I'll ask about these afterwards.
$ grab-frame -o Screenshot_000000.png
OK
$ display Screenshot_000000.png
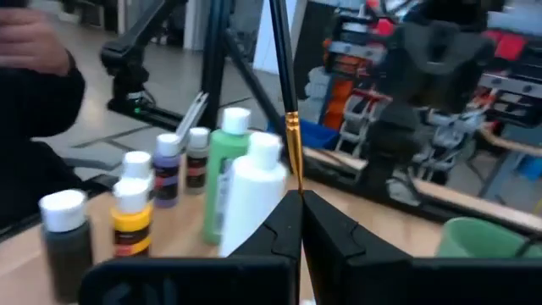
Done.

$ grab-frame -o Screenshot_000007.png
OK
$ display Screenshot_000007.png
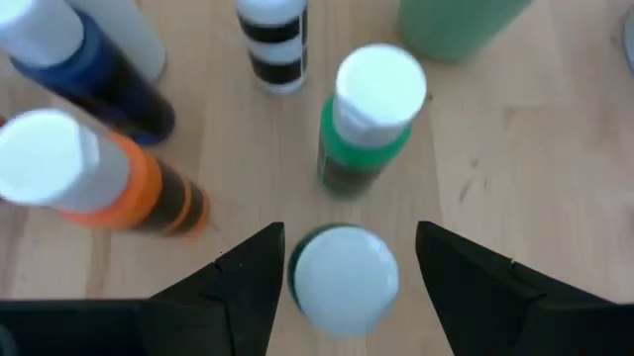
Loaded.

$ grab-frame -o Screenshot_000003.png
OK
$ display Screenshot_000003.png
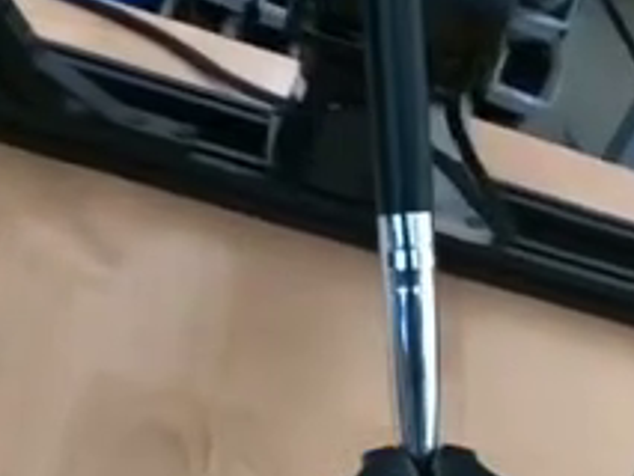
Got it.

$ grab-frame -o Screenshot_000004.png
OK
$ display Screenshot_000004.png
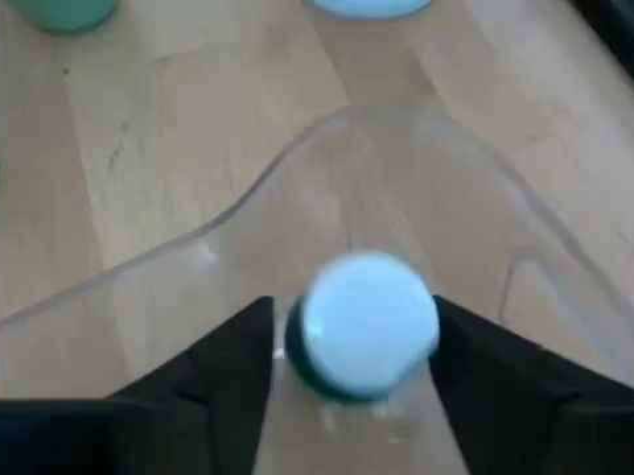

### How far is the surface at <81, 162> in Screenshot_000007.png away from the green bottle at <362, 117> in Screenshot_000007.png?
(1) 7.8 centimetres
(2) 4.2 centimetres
(1)

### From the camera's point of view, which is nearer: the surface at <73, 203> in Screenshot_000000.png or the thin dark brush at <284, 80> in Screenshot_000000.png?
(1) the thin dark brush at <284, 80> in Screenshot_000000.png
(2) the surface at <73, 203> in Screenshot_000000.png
(1)

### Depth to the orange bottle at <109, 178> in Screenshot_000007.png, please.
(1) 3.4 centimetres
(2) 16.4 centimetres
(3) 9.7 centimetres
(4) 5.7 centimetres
(3)

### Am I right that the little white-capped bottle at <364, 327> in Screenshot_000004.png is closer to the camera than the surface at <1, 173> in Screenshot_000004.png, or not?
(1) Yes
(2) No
(1)

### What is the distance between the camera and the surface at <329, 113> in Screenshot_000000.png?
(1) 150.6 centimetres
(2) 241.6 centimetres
(2)

